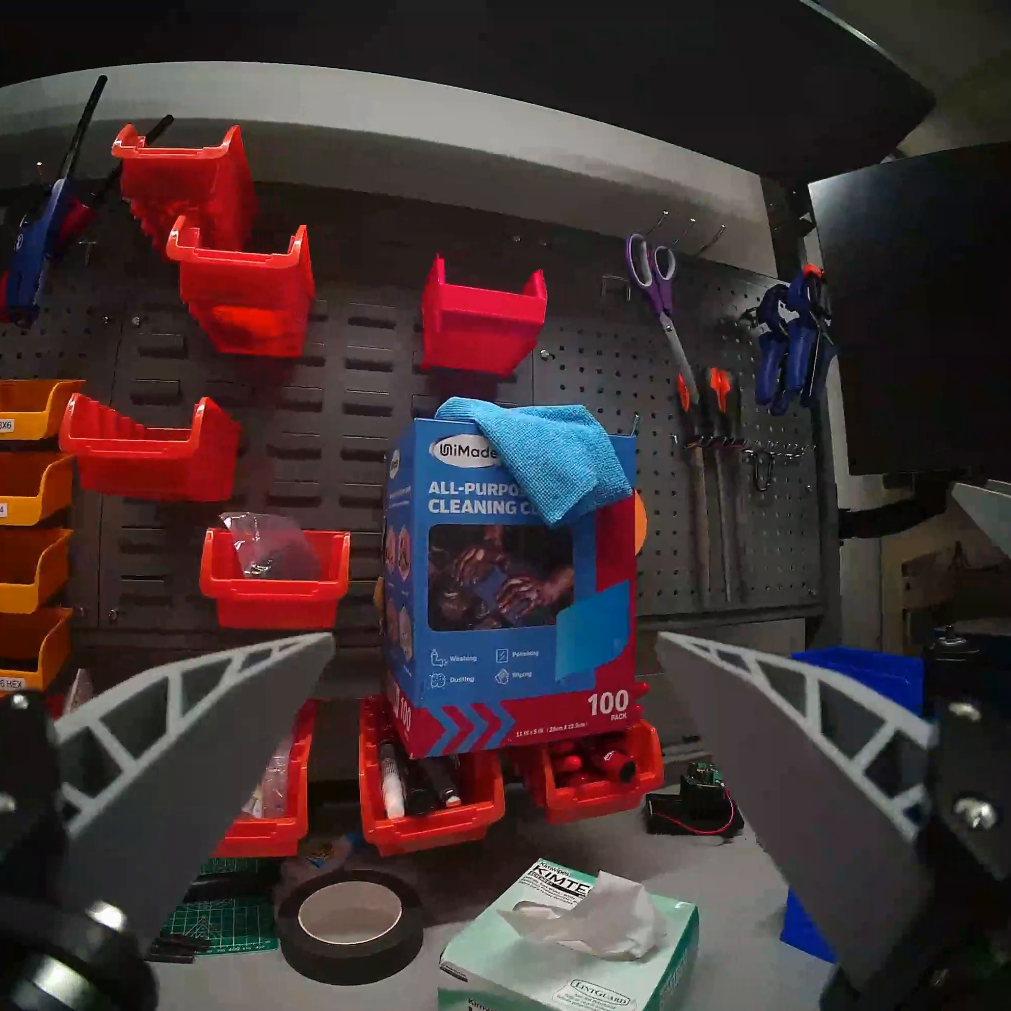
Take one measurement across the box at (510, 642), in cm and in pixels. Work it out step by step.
True span ≈ 20.1 cm
Endpoints: (507, 470), (512, 745)
Apparent span = √((512 − 507)² + (745 − 470)²) = 275 px
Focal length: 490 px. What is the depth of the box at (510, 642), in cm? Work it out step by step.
Distance from the camera = focal length × true span ÷ apparent span = 490 × 20.1 ÷ 275 = 35.8 cm
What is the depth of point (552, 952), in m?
0.245
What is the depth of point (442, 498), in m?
0.344
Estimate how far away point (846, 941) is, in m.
0.053
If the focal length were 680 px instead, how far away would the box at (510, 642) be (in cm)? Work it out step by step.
Distance from the camera = focal length × true span ÷ apparent span = 680 × 20.1 ÷ 275 = 49.7 cm
